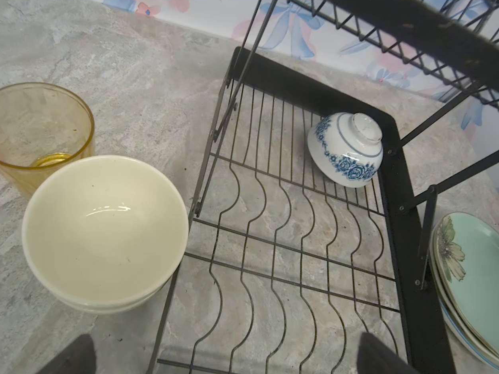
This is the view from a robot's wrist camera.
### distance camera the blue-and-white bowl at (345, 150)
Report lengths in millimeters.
Approximately 359 millimeters

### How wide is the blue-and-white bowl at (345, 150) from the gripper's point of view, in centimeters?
Approximately 10.4 centimeters

